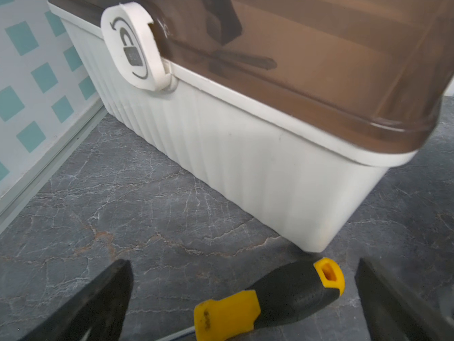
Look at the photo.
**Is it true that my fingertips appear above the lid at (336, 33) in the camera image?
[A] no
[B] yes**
[A] no

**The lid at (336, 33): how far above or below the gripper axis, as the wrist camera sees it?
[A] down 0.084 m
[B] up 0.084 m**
[B] up 0.084 m

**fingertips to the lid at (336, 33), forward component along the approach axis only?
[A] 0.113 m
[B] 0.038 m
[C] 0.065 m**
[B] 0.038 m

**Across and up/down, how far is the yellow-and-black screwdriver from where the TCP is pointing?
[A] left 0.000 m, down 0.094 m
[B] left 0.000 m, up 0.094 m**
[A] left 0.000 m, down 0.094 m

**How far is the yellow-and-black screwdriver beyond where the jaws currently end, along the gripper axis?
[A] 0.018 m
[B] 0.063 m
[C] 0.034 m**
[C] 0.034 m

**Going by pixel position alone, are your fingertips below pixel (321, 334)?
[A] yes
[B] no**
[B] no

